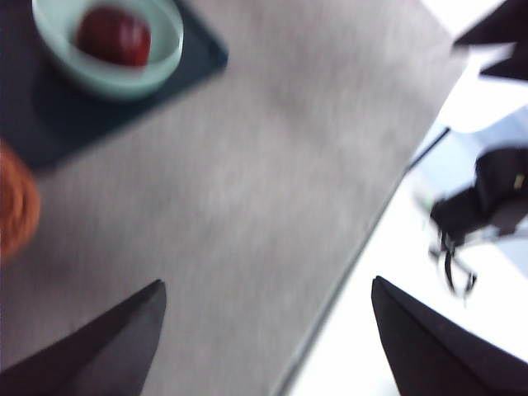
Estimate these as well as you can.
Query: what correction lines the end effector up with the dark tray at (x=50, y=120)? horizontal and vertical
Roughly is fine.
Result: Left: 7 inches, then up: 1 inch
Query: How far forward until the jaws are level with the dark tray at (x=50, y=120)? Roughly is fine.
Result: 9 inches
Query: Tool tip moves 20 inches along its heading. Still short of the pale green bowl at (x=58, y=18) afterwards? Write 1 for yes and 0 for no.
Result: 0
Query: Say whether I should move up or down, in my camera's view, to point at the pale green bowl at (x=58, y=18).
Result: Up
Query: Operator question: is the pale green bowl at (x=58, y=18) to the gripper's left in this view? Write 1 for yes and 0 for no.
Result: 1
